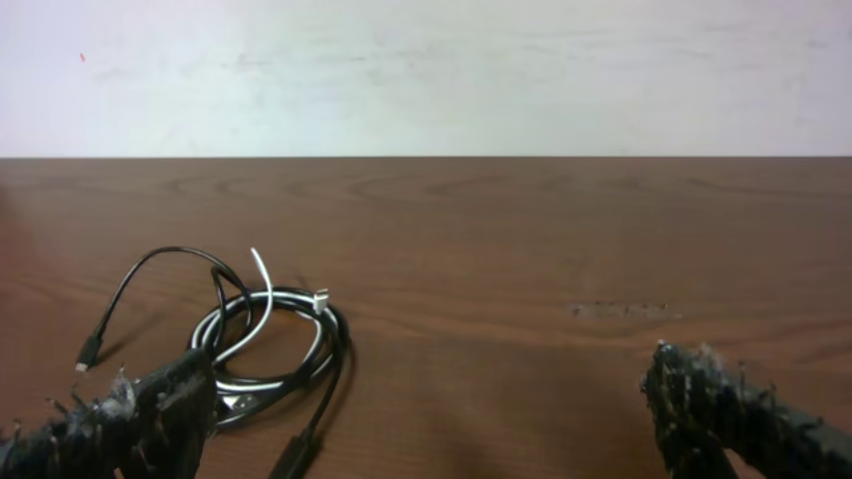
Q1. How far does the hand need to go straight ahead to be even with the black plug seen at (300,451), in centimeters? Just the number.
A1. 10.4

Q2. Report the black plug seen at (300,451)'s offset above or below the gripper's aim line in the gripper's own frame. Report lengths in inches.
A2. 5.8 down

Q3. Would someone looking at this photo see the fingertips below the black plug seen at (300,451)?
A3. no

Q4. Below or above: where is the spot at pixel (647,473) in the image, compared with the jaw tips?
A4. below

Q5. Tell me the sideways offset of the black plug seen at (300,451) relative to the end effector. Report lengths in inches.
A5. 2.8 left

